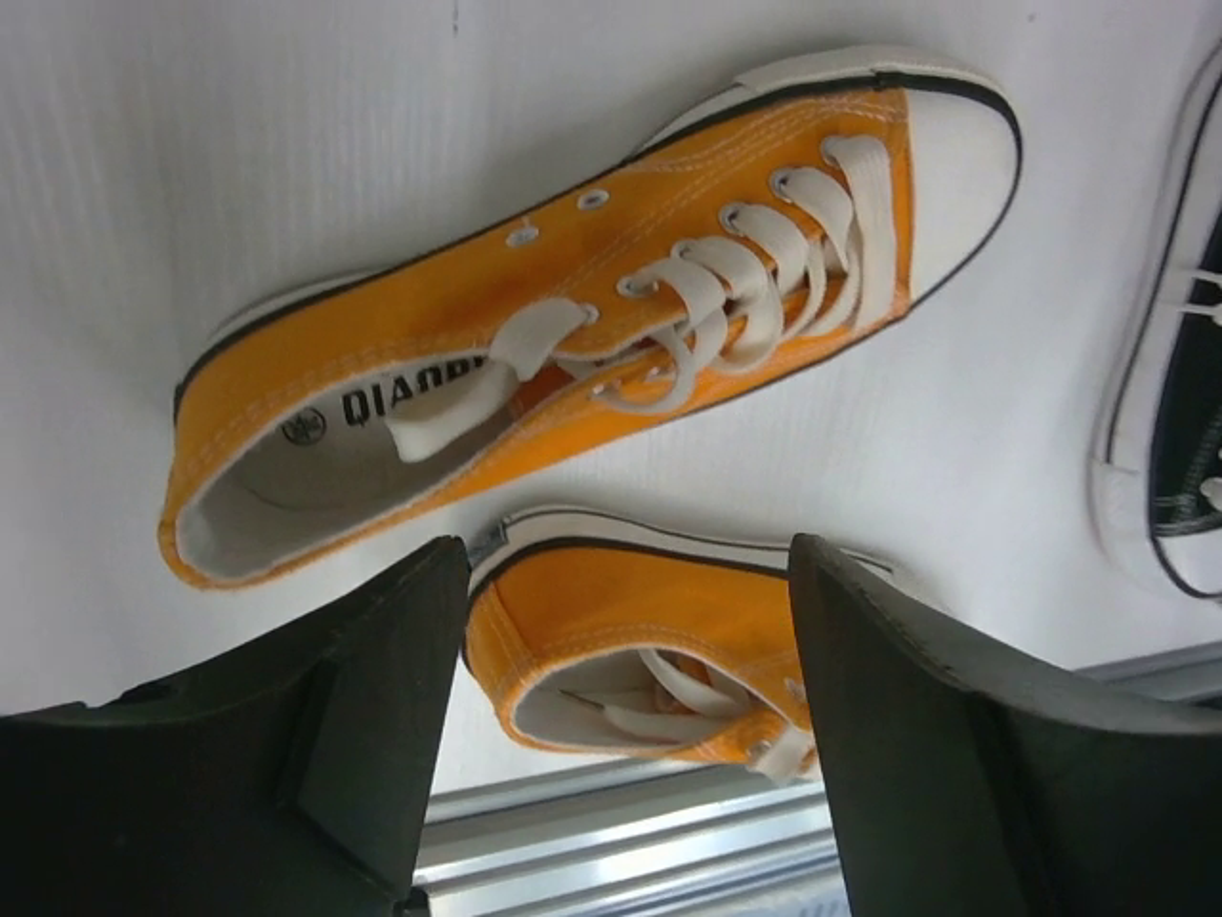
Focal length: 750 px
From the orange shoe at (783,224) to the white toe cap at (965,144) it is 6.5 cm.
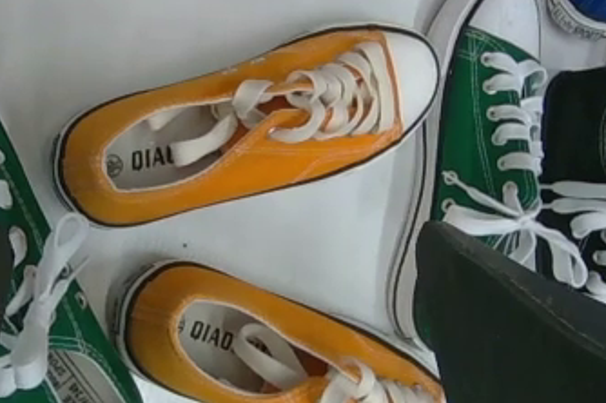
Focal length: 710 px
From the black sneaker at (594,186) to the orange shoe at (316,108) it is 22.7 cm.
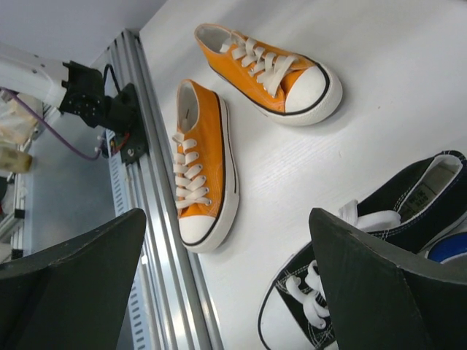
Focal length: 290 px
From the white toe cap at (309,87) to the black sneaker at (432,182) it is 16.1 cm.
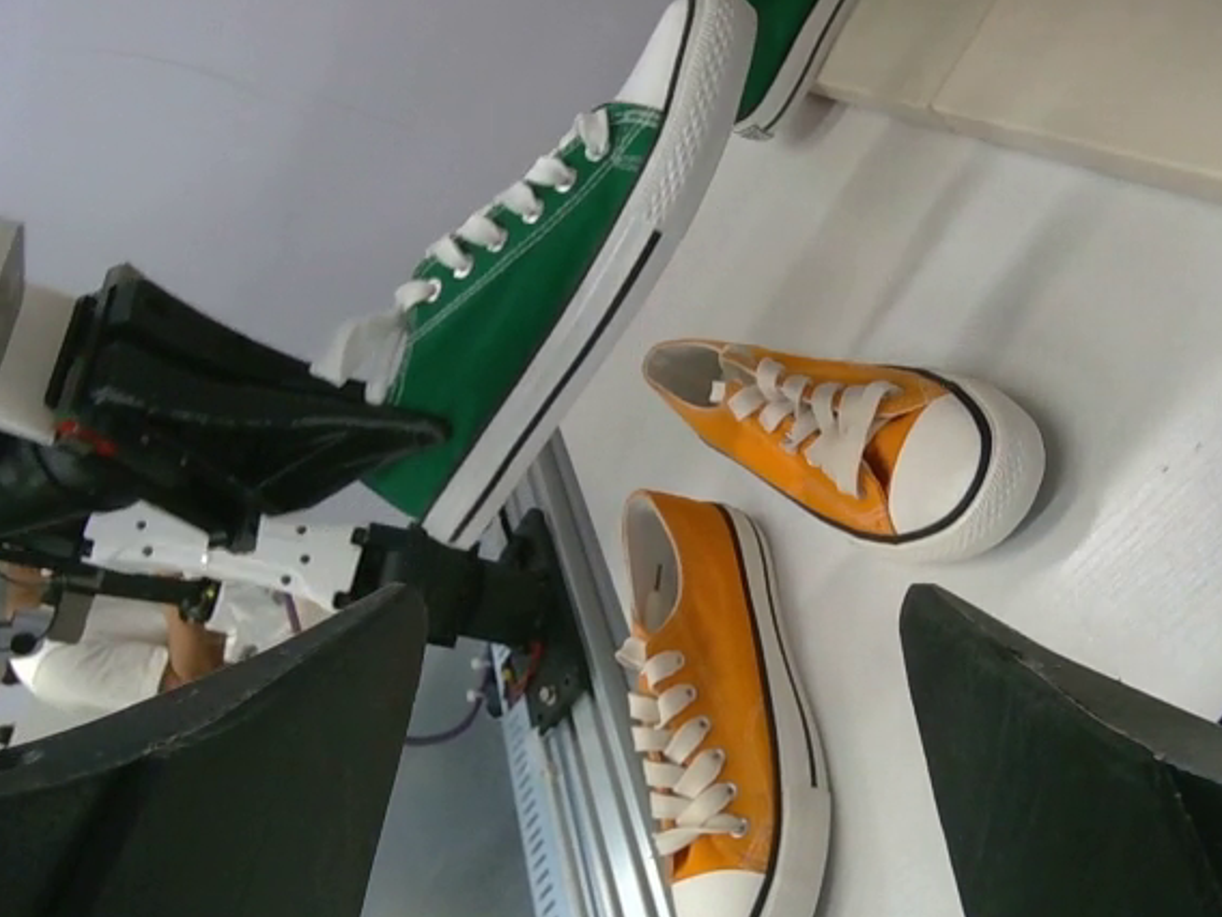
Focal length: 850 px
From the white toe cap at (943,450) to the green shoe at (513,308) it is 18.1 cm.
